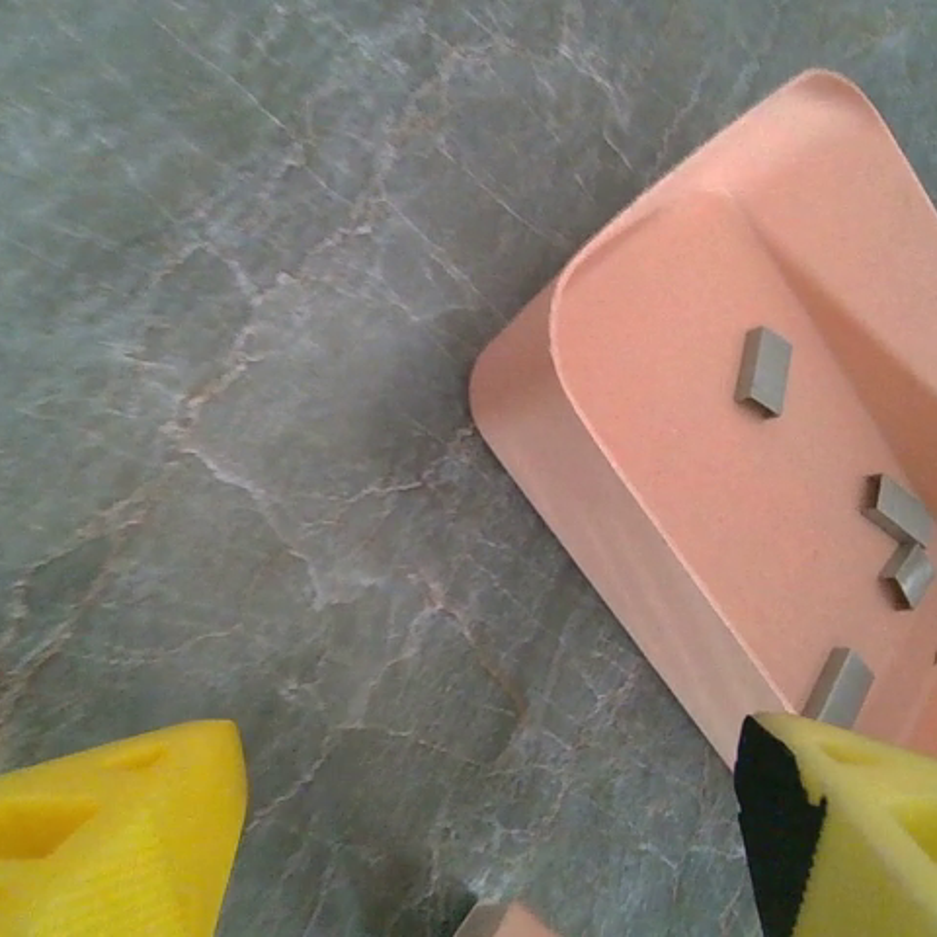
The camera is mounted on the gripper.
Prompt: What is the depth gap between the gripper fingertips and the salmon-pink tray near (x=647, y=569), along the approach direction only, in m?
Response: 0.057 m

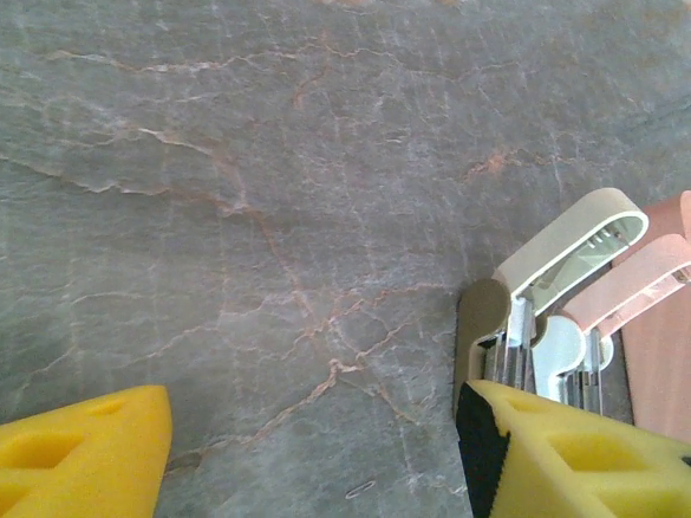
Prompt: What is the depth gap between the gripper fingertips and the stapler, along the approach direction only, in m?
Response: 0.097 m

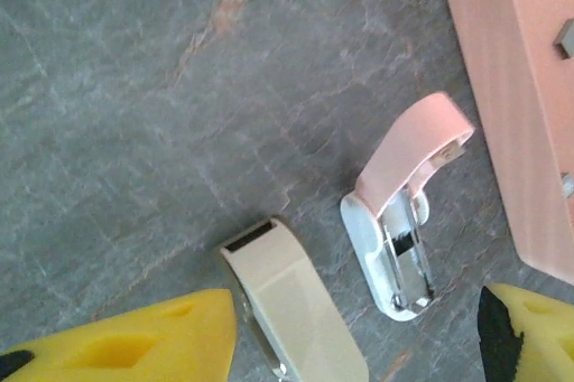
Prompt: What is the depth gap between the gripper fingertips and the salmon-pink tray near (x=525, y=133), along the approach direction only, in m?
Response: 0.114 m

